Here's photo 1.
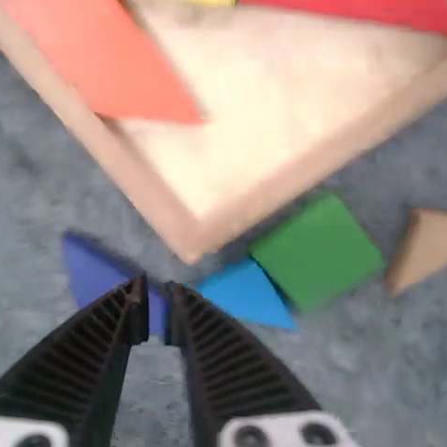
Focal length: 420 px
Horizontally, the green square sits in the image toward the right.
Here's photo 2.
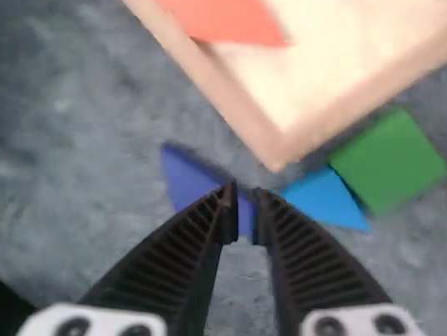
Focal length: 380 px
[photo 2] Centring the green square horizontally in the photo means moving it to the left.
